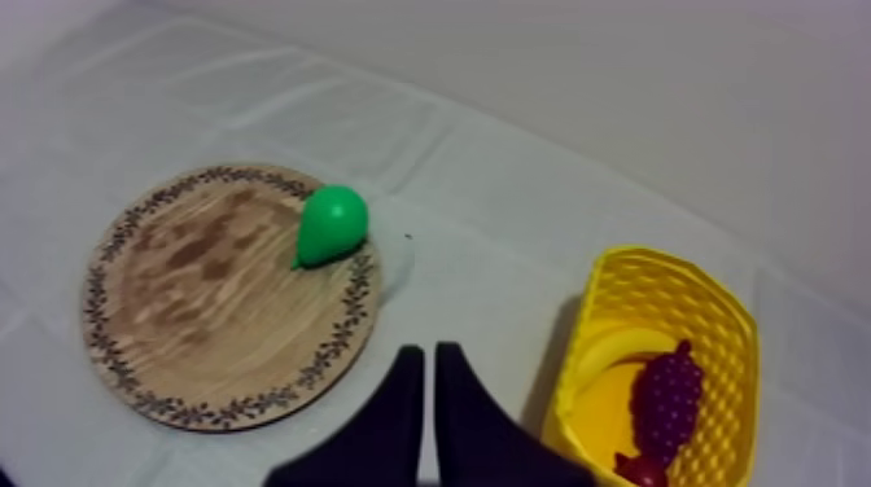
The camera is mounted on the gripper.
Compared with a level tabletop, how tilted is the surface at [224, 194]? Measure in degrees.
12
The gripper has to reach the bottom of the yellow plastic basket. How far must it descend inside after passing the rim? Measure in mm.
103
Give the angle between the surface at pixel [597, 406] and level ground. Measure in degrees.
4
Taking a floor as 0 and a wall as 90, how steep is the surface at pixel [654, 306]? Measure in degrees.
80
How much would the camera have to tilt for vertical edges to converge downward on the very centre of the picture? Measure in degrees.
39
